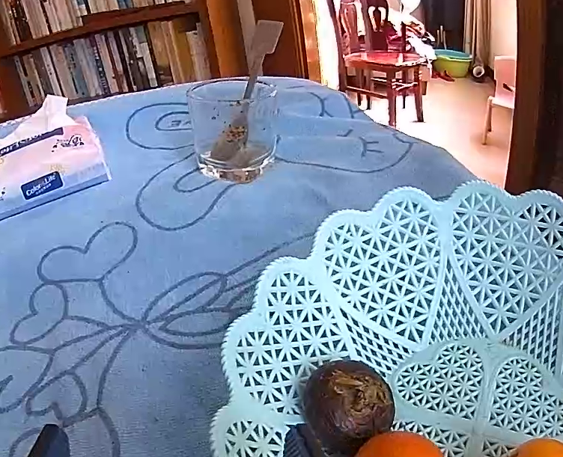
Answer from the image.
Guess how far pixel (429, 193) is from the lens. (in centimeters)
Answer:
Looks like 32.8 cm.
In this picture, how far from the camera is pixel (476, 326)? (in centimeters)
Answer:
Around 21.8 cm.
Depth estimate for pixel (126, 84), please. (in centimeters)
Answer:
Somewhere near 135.2 cm.
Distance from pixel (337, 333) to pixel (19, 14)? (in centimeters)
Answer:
It comes to 158.6 cm.
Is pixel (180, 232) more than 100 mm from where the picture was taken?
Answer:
yes
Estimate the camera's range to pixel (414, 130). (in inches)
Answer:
104.9 in or so.
